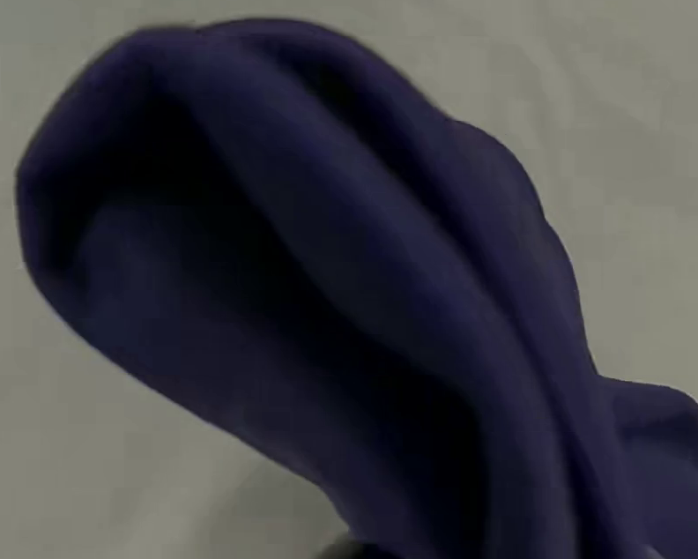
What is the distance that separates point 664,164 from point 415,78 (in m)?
0.193

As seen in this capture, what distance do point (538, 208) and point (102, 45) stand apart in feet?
0.807

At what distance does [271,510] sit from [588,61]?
1.182ft

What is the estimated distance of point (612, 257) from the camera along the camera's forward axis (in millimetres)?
252

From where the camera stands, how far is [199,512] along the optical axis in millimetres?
163

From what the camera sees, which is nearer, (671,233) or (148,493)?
(148,493)

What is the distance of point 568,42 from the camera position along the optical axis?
329mm

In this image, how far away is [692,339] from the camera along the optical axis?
244 mm

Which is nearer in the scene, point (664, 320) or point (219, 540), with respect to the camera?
point (219, 540)

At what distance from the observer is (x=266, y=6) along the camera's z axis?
26.2cm

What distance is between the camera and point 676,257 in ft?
0.876

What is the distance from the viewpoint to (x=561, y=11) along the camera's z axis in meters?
0.347

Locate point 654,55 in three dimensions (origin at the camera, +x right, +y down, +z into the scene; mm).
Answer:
(270, -211, 369)

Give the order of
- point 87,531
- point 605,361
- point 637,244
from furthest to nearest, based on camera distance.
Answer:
point 637,244 > point 605,361 > point 87,531

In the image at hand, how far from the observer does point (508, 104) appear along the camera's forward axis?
0.279 metres

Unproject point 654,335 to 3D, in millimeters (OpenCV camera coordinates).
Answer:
(165, 33, 238)

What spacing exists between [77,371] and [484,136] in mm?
224

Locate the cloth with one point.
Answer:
(379, 316)
